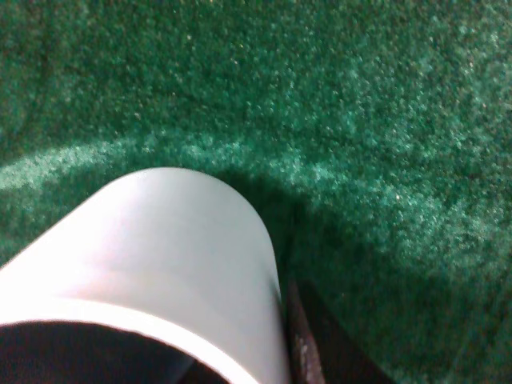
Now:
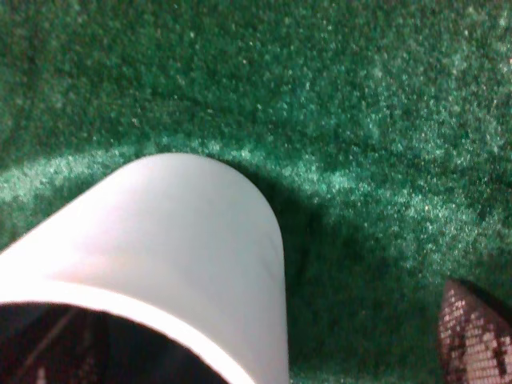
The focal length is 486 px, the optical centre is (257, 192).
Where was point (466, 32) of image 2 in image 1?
[431, 38]
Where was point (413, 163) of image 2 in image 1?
[385, 156]
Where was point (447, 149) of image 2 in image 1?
[416, 143]
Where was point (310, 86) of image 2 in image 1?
[294, 86]
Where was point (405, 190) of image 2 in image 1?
[378, 181]
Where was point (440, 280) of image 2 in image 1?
[411, 264]
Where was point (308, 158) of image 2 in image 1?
[292, 151]
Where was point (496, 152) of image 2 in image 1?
[459, 146]
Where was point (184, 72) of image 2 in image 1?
[182, 71]
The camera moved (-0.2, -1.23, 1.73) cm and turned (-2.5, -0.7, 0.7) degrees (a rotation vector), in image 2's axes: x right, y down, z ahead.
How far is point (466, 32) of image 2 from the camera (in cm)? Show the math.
Same point in image 1: (431, 38)
Lens distortion: small
Corrected for the turn = (431, 38) rotated by (2.5, 0.7, -0.7) degrees = (438, 11)
Shift in x = 438 - 466 = -28 px
Pixels from centre = 438 - 257 = 181 px
Depth = (focal length * move right - pixels from centre * move ahead) / shift = (486 * (-0.2) - 181 * 1.73) / (-28) = (-97.2 - 313.13) / (-28) = -410.33 / (-28) = 14.7 cm
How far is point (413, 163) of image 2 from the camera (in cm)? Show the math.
Same point in image 1: (385, 156)
Lens distortion: small
Corrected for the turn = (385, 156) rotated by (2.5, 0.7, -0.7) degrees = (391, 133)
Shift in y = 133 - 163 = -30 px
Pixels from centre = 133 - 192 = -59 px
Depth = (focal length * move down - pixels from centre * move ahead) / shift = (486 * (-1.23) - (-59) * 1.73) / (-30) = (-597.78 - (-102.07)) / (-30) = -495.71 / (-30) = 16.5 cm
